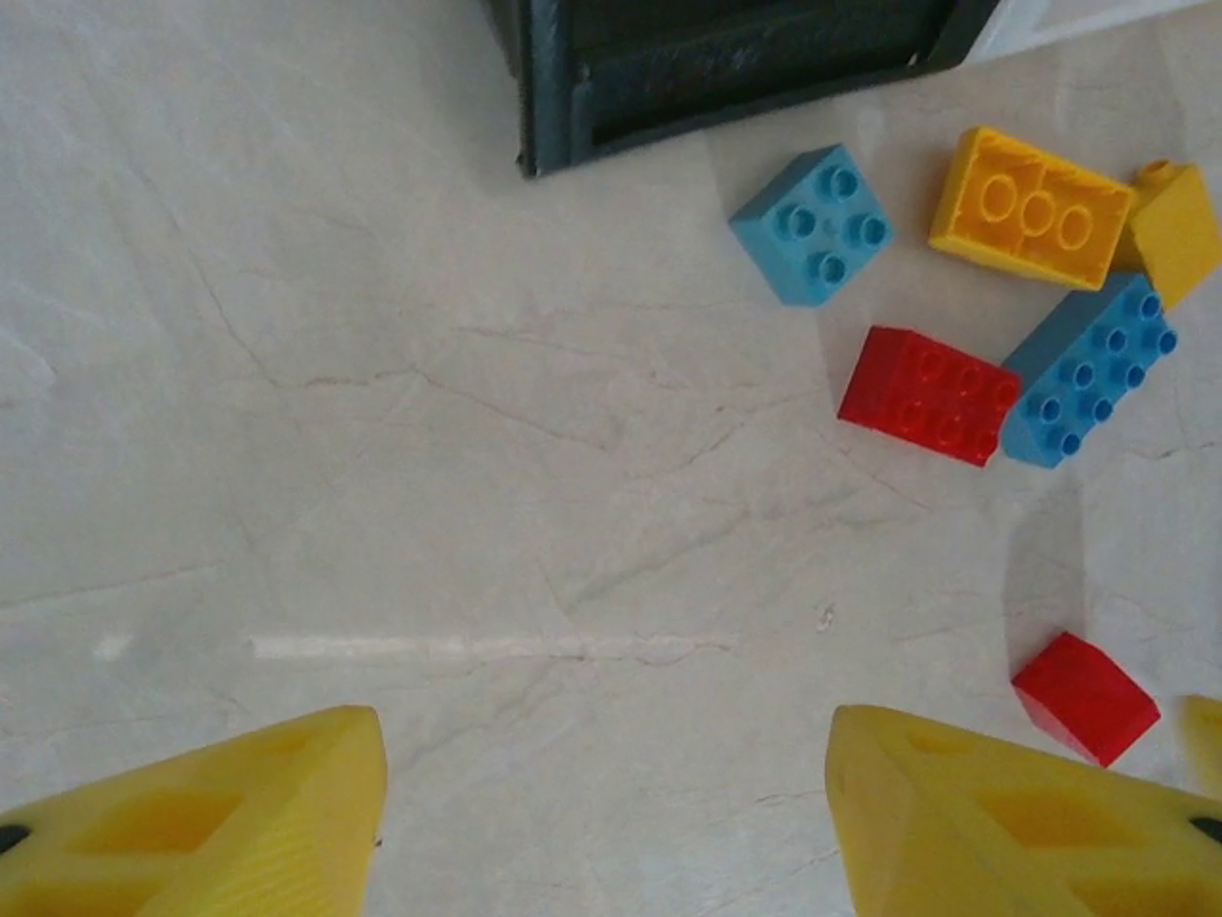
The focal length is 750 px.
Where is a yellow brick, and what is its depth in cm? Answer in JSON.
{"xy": [1024, 211], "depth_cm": 22.9}
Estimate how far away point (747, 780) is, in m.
0.269
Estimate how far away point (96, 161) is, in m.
0.168
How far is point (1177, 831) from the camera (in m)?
0.061
